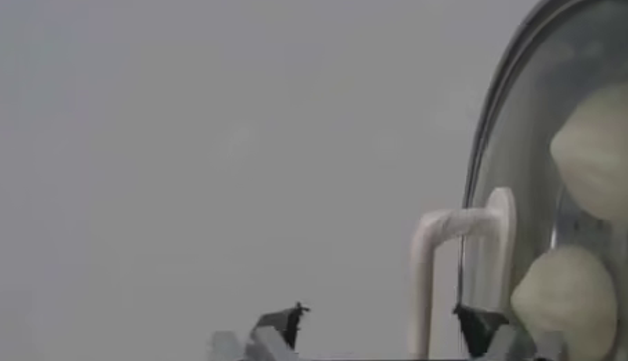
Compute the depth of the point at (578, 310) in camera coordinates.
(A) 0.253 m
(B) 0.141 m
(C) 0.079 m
(A)

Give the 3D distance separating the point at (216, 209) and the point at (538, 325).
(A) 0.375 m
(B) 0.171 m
(A)

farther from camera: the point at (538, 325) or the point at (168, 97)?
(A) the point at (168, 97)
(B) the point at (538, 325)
(A)

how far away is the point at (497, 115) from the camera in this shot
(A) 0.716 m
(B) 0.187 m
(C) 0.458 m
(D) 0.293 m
(D)

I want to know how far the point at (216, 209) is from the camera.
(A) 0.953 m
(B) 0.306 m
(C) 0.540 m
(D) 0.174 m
(C)

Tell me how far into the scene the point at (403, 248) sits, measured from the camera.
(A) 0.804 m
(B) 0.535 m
(B)

